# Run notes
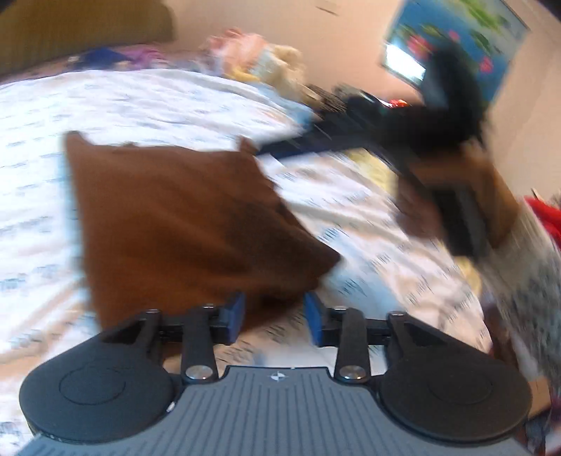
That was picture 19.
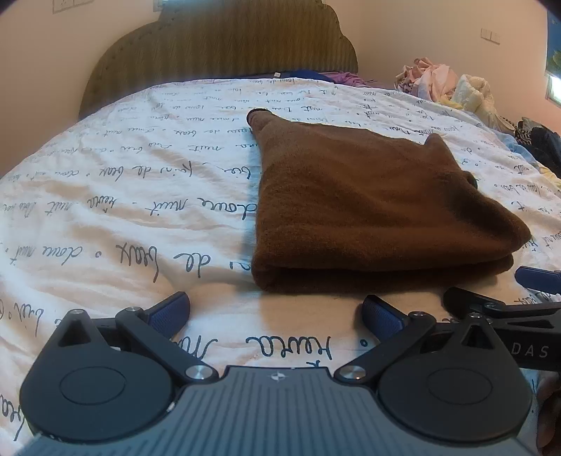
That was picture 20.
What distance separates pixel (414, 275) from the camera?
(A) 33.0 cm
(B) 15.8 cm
(B) 15.8 cm
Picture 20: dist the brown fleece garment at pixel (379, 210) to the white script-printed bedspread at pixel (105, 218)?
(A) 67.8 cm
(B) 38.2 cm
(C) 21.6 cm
(C) 21.6 cm
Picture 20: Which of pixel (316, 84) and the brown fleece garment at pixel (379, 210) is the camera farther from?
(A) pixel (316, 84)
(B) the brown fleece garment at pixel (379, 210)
(A) pixel (316, 84)
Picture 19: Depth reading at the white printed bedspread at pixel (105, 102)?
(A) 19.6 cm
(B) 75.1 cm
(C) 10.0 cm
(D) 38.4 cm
(D) 38.4 cm
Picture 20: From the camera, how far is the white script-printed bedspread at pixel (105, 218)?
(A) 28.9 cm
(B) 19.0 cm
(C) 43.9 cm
(B) 19.0 cm
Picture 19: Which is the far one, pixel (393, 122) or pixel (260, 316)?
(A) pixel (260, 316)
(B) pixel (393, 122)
(A) pixel (260, 316)
